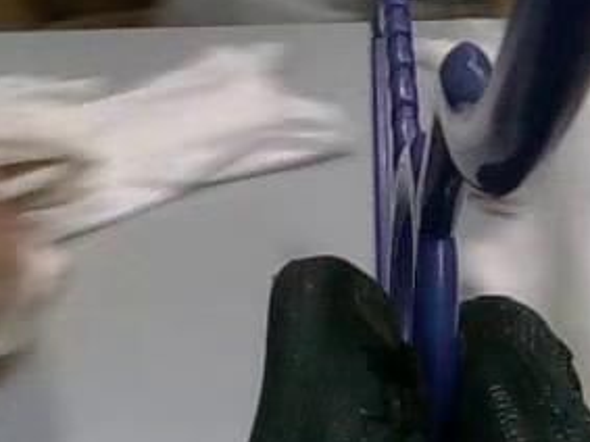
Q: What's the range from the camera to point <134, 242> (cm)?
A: 42.9 cm
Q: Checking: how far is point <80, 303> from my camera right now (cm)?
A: 38.0 cm
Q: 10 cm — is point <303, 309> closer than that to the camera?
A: Yes
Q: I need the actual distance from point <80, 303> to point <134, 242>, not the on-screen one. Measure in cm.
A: 5.7 cm
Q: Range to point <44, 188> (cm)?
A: 43.9 cm
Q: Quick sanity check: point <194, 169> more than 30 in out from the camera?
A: No
